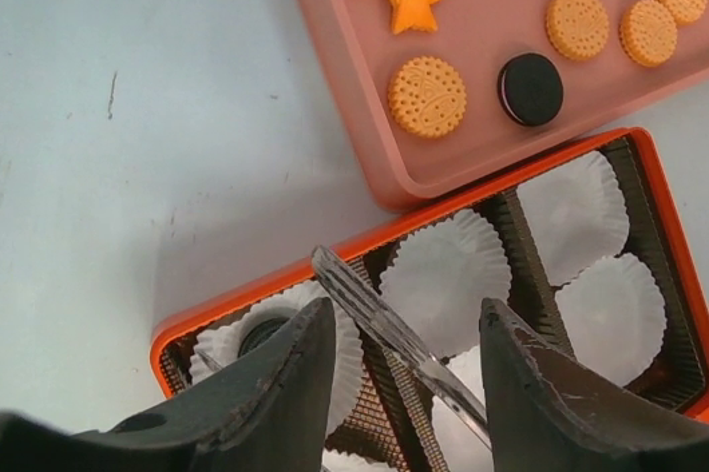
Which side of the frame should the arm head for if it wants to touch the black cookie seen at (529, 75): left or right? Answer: right
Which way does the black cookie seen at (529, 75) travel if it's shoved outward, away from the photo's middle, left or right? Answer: right
